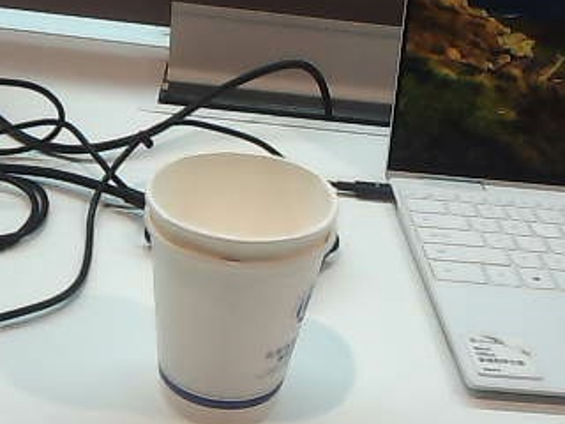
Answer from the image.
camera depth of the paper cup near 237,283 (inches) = 11
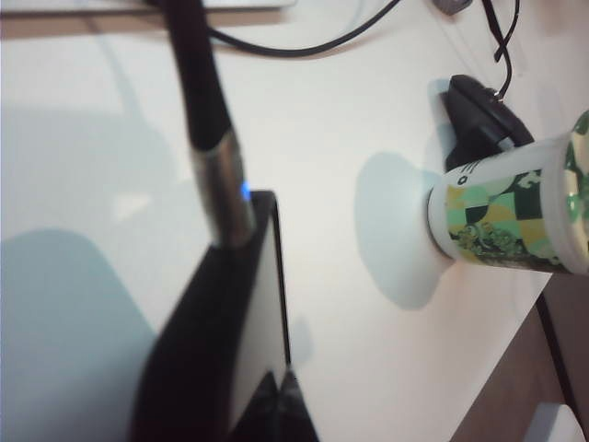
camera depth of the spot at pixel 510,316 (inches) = 13
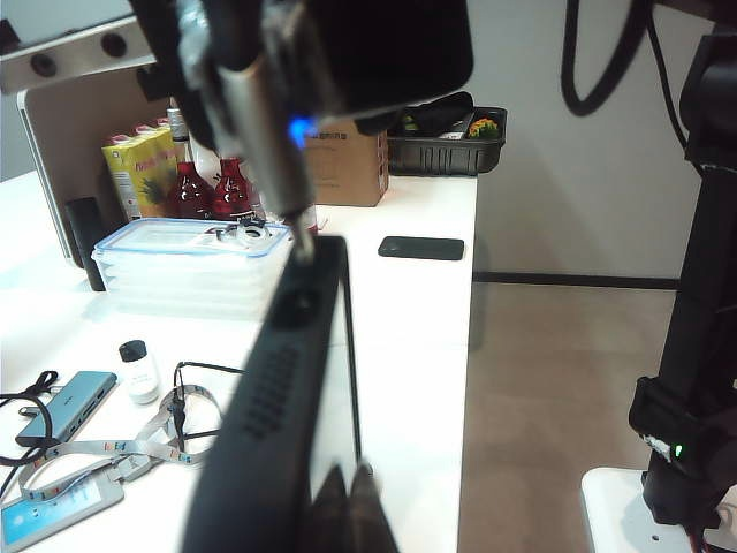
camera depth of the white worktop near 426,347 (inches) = 29
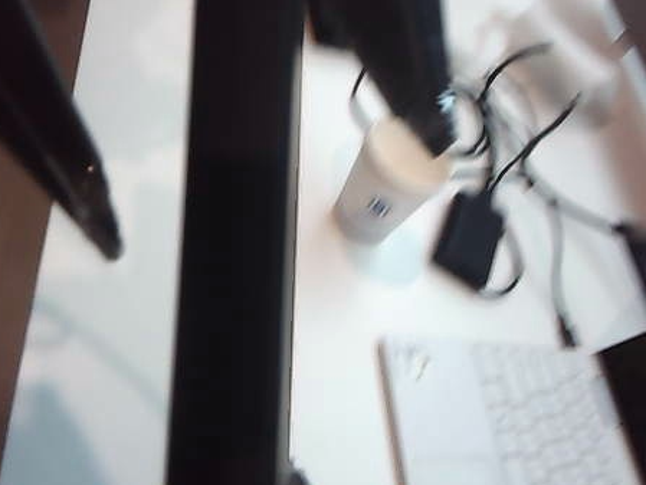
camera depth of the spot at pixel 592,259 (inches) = 27
